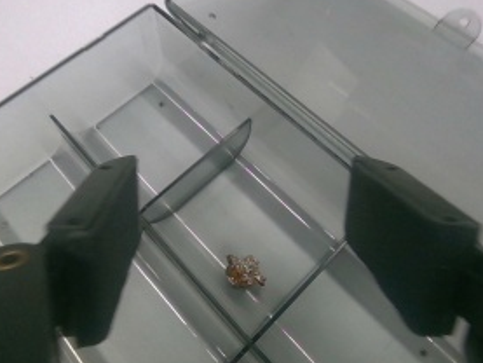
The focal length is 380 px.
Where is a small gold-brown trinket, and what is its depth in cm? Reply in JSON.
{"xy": [246, 269], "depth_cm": 15.0}
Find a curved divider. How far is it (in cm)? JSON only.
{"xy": [201, 178], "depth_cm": 16.1}
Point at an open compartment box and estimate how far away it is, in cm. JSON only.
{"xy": [9, 166], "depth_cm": 16.5}
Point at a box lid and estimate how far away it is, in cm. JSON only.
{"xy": [393, 61], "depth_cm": 19.8}
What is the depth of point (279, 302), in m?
0.145
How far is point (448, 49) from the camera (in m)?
0.198
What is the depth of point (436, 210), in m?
0.070
